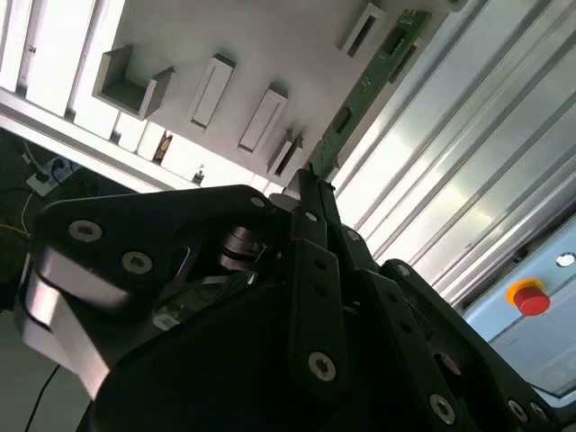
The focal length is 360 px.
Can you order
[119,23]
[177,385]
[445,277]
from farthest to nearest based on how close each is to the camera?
[445,277] → [119,23] → [177,385]

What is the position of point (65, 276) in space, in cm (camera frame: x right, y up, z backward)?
(-4.3, -1.2, -6.8)

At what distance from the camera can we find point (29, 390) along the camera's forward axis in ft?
4.139

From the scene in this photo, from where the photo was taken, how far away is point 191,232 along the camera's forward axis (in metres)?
0.094

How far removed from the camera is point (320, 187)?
0.156 m

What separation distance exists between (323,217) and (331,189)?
3.0cm

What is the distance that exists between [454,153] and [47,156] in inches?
51.40

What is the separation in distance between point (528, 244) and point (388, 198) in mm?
160

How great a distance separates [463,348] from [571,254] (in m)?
0.326

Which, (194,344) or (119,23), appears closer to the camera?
(194,344)

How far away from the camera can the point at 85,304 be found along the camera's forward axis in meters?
0.070

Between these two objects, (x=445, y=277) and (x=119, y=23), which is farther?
(x=445, y=277)

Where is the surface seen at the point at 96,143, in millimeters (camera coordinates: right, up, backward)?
(-169, 62, -316)

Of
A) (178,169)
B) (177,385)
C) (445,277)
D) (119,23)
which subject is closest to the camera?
(177,385)

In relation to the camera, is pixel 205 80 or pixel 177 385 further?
pixel 205 80

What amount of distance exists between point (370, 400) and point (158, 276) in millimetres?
49

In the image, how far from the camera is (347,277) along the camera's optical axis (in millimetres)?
109

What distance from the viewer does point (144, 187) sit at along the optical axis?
338 millimetres

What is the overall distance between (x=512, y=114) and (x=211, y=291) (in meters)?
0.314

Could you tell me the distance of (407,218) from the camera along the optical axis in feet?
1.172

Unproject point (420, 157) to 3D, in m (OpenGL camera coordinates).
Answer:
(0.122, 0.051, -0.323)

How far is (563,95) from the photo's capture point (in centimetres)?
29.5

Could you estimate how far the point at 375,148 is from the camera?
319mm
